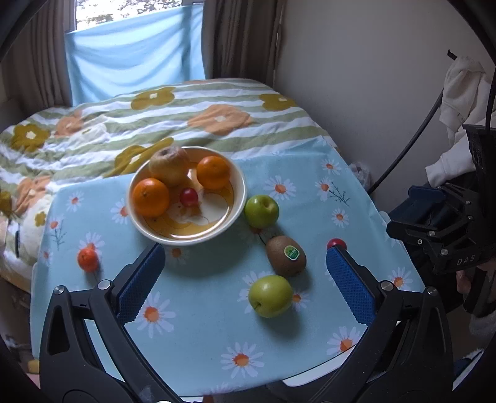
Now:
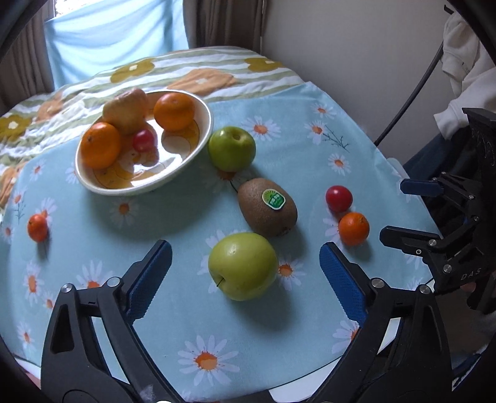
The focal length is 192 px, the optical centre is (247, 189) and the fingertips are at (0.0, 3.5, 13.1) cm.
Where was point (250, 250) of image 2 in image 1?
[277, 286]
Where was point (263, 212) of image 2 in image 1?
[284, 261]
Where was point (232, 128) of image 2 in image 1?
[262, 197]
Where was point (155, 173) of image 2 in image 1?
[201, 226]
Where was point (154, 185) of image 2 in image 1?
[204, 239]
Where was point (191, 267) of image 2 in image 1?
[232, 296]
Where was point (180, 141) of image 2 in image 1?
[218, 199]
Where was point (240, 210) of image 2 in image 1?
[268, 258]
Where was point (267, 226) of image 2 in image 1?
[286, 270]
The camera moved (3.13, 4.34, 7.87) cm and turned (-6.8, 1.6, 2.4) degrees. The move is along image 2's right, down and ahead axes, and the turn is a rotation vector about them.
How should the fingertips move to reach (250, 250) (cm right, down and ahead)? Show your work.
Same point in image 1: (277, 286)
Lens distortion: too large to triangulate
Estimated depth ~ 12.9 cm
Right of the camera = (x - centre x) * depth / focal length = (250 - 247) * 12.9 / 192 = 0.2 cm
Down from the camera = (y - centre y) * depth / focal length = (250 - 189) * 12.9 / 192 = 4.1 cm
From the fingertips = (right, down, depth) - fingertips = (0.2, 4.1, 12.9) - (0.0, 3.5, 13.1) = (0.2, 0.6, -0.2) cm
Is that point where the fingertips would close? yes
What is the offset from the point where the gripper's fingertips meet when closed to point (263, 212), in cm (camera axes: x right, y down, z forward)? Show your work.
Same point in image 1: (284, 261)
Lens distortion: too large to triangulate
Estimated depth ~ 16.3 cm
Right of the camera = (x - centre x) * depth / focal length = (263 - 247) * 16.3 / 192 = 1.4 cm
Down from the camera = (y - centre y) * depth / focal length = (212 - 189) * 16.3 / 192 = 2.0 cm
From the fingertips = (right, down, depth) - fingertips = (1.4, 2.0, 16.3) - (0.0, 3.5, 13.1) = (1.4, -1.5, 3.2) cm
Is that point where the fingertips would close? no
